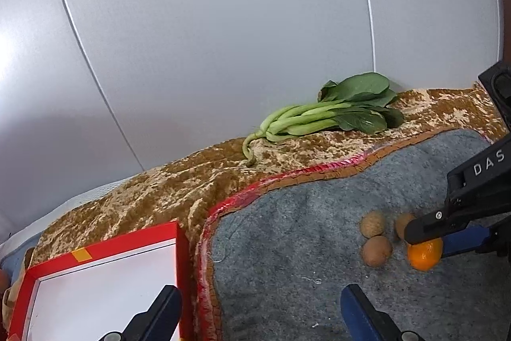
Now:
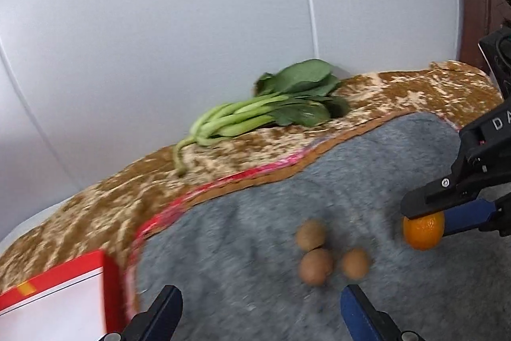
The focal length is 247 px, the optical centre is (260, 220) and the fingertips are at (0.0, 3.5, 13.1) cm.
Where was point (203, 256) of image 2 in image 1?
[276, 235]
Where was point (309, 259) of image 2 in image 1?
[371, 245]
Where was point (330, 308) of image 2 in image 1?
[386, 287]
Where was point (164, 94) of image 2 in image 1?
[237, 90]
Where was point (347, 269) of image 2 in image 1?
[401, 256]
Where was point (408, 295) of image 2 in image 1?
[450, 283]
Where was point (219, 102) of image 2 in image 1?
[287, 103]
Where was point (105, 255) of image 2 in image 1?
[178, 228]
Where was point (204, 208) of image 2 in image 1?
[278, 194]
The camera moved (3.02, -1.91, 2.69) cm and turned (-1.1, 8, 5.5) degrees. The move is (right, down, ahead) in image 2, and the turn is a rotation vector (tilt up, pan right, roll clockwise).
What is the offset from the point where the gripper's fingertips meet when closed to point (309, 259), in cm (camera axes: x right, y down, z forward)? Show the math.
Match in image 1: (371, 245)
Lens distortion: small
Corrected for the turn = (371, 245) rotated by (1.1, -8, -5.5) degrees = (333, 230)
Shift in y = 230 - 259 = -29 px
Pixels from centre = 230 - 220 = 10 px
Depth = (focal length · move down - pixels from centre · move ahead) / shift = (247 · (-1.91) - 10 · 2.69) / (-29) = (-471.77 - 26.9) / (-29) = -498.67 / (-29) = 17.2 cm
Right of the camera = (x - centre x) · depth / focal length = (309 - 260) · 17.2 / 247 = 3.4 cm
Down from the camera = (y - centre y) · depth / focal length = (259 - 220) · 17.2 / 247 = 2.7 cm
Offset = (right, down, depth) - fingertips = (3.4, 2.7, 17.2) - (0.0, 3.5, 13.1) = (3.4, -0.8, 4.1) cm
Is that point where the fingertips would close? no
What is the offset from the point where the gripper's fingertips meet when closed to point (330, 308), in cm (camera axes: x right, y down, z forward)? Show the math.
Match in image 1: (386, 287)
Lens distortion: significant, but it mostly cancels in the depth
Corrected for the turn = (386, 287) rotated by (1.1, -8, -5.5) degrees = (350, 268)
Shift in y = 268 - 308 = -40 px
Pixels from centre = 268 - 220 = 48 px
Depth = (focal length · move down - pixels from centre · move ahead) / shift = (247 · (-1.91) - 48 · 2.69) / (-40) = (-471.77 - 129.12) / (-40) = -600.89 / (-40) = 15.0 cm
Right of the camera ≈ 4.6 cm
Down from the camera ≈ 5.7 cm
Offset = (right, down, depth) - fingertips = (4.6, 5.7, 15.0) - (0.0, 3.5, 13.1) = (4.6, 2.2, 1.9) cm
Is that point where the fingertips would close? no
